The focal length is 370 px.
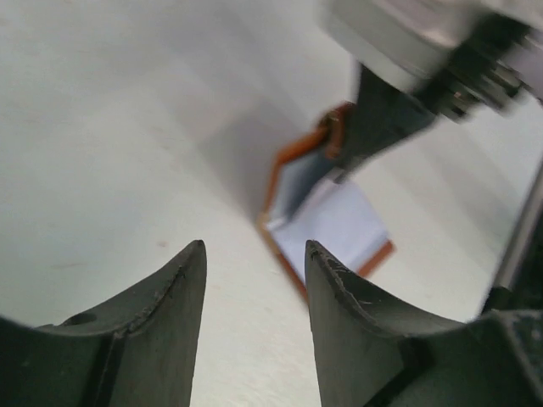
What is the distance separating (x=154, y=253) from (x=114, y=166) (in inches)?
2.55

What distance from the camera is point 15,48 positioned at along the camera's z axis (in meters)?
0.237

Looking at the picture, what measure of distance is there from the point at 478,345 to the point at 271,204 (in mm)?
223

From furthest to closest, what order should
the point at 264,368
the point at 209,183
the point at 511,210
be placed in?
1. the point at 511,210
2. the point at 209,183
3. the point at 264,368

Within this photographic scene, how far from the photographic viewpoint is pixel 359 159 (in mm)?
235

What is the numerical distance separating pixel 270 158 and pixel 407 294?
0.547ft

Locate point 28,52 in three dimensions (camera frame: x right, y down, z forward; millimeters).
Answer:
(-165, -102, 239)

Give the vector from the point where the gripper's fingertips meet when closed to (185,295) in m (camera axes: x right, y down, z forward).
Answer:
(-0.018, 0.008, -0.045)

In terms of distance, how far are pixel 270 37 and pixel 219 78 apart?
7.7 cm

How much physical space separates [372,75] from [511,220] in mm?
330

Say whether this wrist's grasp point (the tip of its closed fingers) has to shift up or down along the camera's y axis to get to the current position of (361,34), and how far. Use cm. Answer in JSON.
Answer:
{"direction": "up", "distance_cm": 7.3}

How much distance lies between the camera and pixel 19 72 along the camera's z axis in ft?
0.766

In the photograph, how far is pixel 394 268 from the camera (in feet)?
1.052

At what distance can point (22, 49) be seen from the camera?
23.8 centimetres

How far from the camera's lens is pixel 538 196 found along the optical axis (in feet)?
1.474

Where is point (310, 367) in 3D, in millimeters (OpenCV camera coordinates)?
(28, 117, 260)

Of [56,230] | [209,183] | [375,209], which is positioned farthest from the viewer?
[375,209]

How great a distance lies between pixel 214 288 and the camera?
24.7 cm

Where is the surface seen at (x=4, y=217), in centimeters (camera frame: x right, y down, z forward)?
(-15.6, 0.8, 20.6)

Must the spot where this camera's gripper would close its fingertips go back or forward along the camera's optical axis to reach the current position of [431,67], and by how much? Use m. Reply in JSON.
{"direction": "back", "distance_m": 0.037}

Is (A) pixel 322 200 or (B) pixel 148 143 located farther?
(A) pixel 322 200

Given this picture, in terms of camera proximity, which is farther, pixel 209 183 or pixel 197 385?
pixel 209 183

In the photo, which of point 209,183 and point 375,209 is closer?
point 209,183

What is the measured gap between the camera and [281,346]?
255mm

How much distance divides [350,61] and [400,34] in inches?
11.42

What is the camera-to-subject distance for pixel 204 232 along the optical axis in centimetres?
25.6

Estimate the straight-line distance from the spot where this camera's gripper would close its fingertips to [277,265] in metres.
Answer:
0.127
